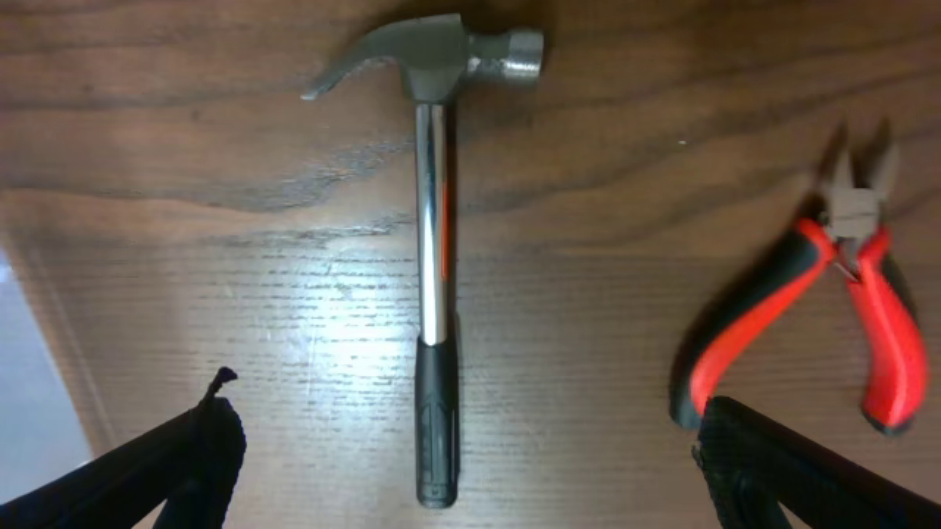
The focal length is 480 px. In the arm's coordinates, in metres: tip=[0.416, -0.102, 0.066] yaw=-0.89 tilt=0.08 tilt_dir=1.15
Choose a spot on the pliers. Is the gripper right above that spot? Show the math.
Pliers: at (838, 237)
Going straight down, the gripper lands at: (474, 283)
Offset right in the picture ≈ 0.110 m
Offset up in the picture ≈ 0.023 m
Picture right, in the arm's axes = (cos(yaw), sin(yaw)) = (cos(-0.89), sin(-0.89)) = (0.629, -0.777)
Picture up, in the arm's axes = (-sin(yaw), cos(yaw)) = (0.777, 0.629)
Move = offset right * picture right + offset up * picture up = 0.110 * (0.629, -0.777) + 0.023 * (0.777, 0.629) = (0.087, -0.071) m
Target = tip + move = (0.416, -0.102) + (0.087, -0.071) = (0.503, -0.173) m
Length of the move = sqrt(0.087^2 + (-0.071)^2) = 0.112 m
Lined up (within 0.02 m)? 0.112 >= 0.02, so no
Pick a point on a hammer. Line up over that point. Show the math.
Hammer: at (446, 56)
Going straight down, the gripper lands at: (474, 283)
Offset right in the picture ≈ -0.008 m
Offset up in the picture ≈ 0.072 m
Picture right, in the arm's axes = (cos(yaw), sin(yaw)) = (cos(-0.89), sin(-0.89)) = (0.629, -0.777)
Picture up, in the arm's axes = (-sin(yaw), cos(yaw)) = (0.777, 0.629)
Move = offset right * picture right + offset up * picture up = -0.008 * (0.629, -0.777) + 0.072 * (0.777, 0.629) = (0.051, 0.052) m
Target = tip + move = (0.416, -0.102) + (0.051, 0.052) = (0.467, -0.050) m
Length of the move = sqrt(0.051^2 + 0.052^2) = 0.073 m
Lined up already (within 0.02 m)? 0.073 >= 0.02, so no
